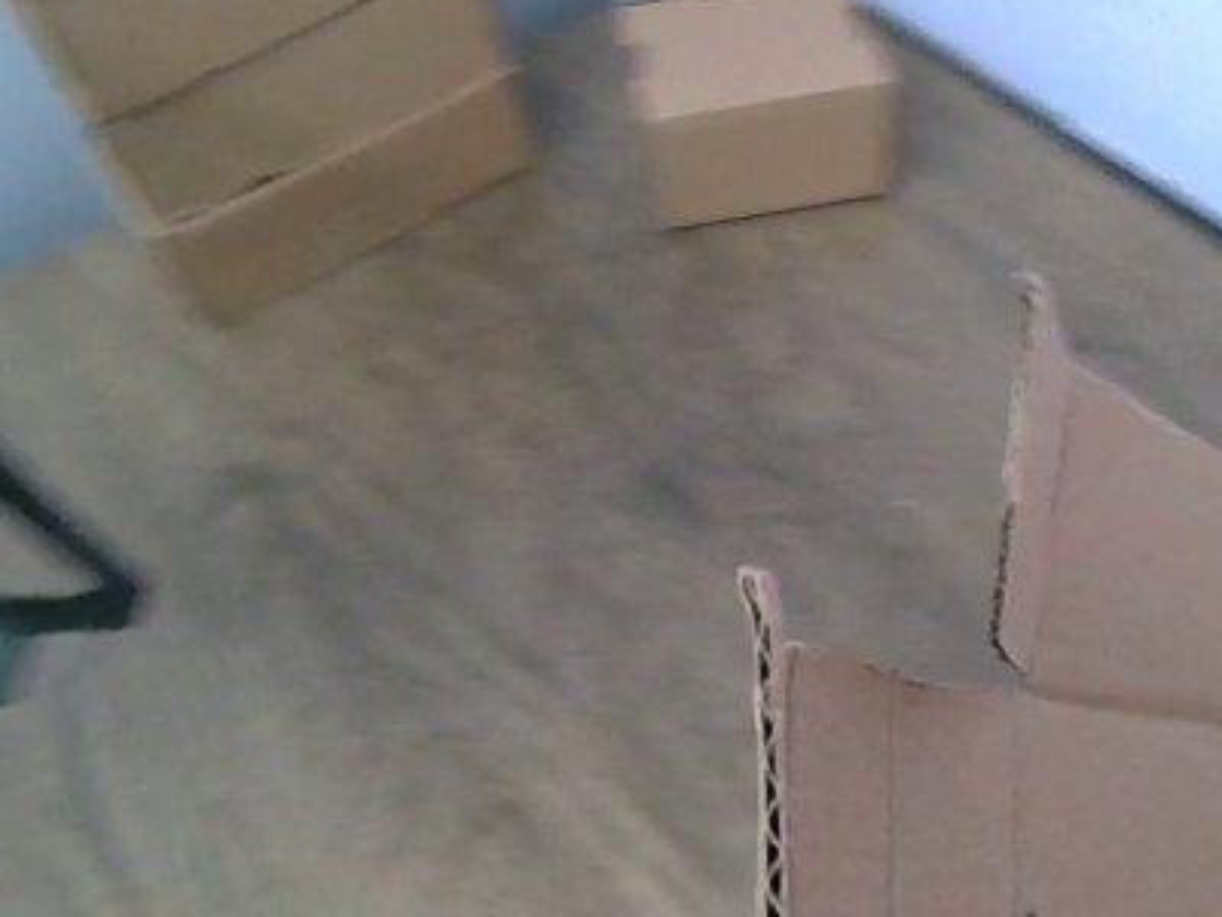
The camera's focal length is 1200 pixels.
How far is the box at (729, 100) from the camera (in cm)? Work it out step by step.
Real size ≈ 11.7 cm
Opposite edges: (638, 116), (894, 73)
Apparent size = √((894 - 638)² + (116 - 73)²) = 260 px
Distance from the camera = focal length · real size / apparent size = 1200 · 11.7 / 260 = 54.0 cm
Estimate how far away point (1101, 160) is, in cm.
59.6
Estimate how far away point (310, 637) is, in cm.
45.2
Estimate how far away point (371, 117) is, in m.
0.548
